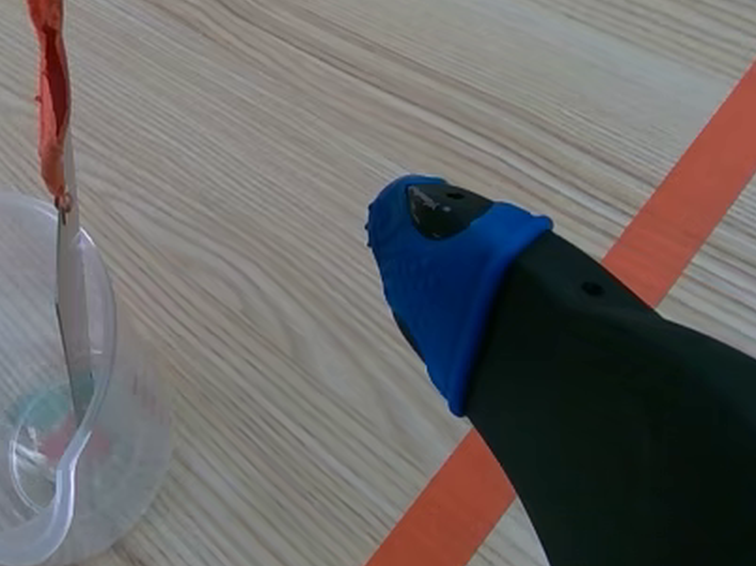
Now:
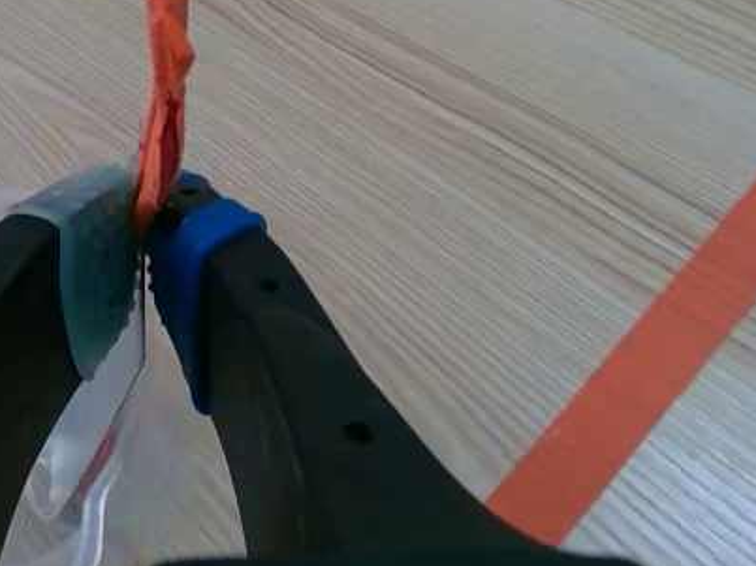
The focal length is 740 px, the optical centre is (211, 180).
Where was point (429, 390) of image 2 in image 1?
[389, 362]
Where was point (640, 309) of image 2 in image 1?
hidden
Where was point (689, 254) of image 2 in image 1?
[627, 220]
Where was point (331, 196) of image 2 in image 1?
[292, 187]
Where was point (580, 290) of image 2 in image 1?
hidden
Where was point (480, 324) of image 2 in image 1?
hidden
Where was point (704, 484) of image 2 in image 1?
hidden
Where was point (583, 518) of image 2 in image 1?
hidden
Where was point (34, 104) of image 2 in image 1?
[10, 118]
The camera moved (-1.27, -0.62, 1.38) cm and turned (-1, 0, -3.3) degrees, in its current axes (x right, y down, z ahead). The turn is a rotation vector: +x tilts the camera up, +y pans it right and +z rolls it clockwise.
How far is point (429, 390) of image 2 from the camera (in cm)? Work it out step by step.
Same point in image 1: (389, 362)
Lens distortion: small
Without the rotation = (389, 362) rotated by (1, 0, 3.3) degrees = (378, 358)
Parallax in x = 378 - 429 = -51 px
Pixels from centre = 378 - 211 = 167 px
Depth = (focal length × move right - pixels from centre × move ahead) / parallax = (740 × (-1.27) - 167 × 1.38) / (-51) = (-939.8 - 230.46) / (-51) = -1170.26 / (-51) = 22.9 cm
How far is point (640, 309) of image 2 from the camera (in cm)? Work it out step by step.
Same point in image 1: hidden, so can't triangulate
Depth by eye ≈ 22.2 cm
